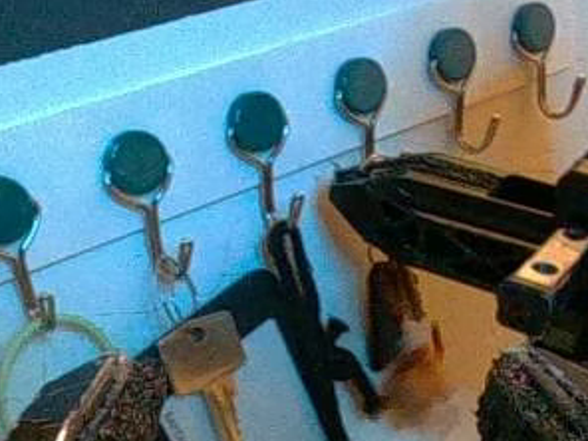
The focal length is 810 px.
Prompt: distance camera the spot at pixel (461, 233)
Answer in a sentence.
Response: The spot at pixel (461, 233) is at a depth of 240 mm.

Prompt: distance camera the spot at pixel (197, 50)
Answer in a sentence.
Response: The spot at pixel (197, 50) is at a depth of 253 mm.

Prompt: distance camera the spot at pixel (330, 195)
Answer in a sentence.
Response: The spot at pixel (330, 195) is at a depth of 268 mm.

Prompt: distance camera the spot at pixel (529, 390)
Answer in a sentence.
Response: The spot at pixel (529, 390) is at a depth of 98 mm.

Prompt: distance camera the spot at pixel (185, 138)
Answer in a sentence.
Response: The spot at pixel (185, 138) is at a depth of 251 mm.

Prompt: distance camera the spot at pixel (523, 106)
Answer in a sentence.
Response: The spot at pixel (523, 106) is at a depth of 325 mm.

